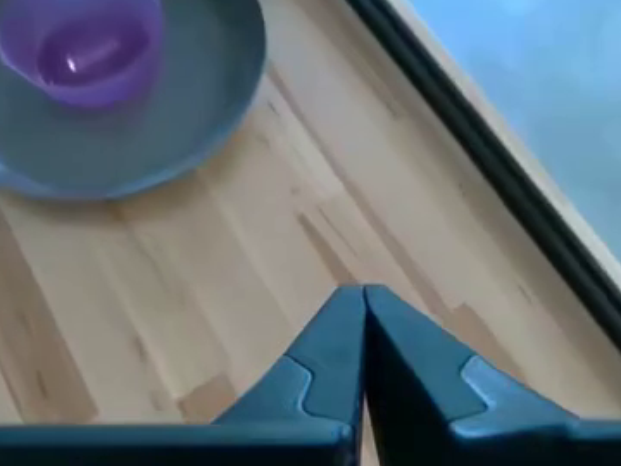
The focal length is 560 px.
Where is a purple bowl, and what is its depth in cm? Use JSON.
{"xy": [80, 21], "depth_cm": 45.8}
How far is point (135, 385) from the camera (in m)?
0.369
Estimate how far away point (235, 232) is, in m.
0.410
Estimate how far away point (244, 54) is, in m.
0.459
